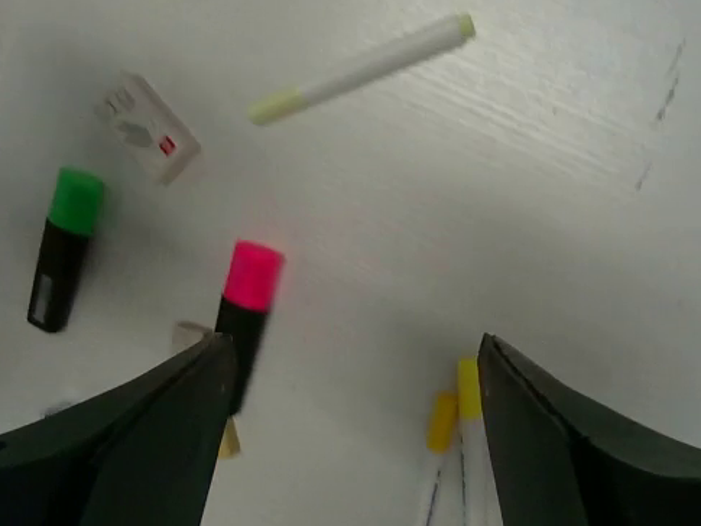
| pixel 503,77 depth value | 10.7 inches |
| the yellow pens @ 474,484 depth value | 12.1 inches |
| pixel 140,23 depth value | 12.7 inches |
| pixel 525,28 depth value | 10.5 inches |
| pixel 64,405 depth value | 15.2 inches |
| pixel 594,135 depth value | 10.4 inches |
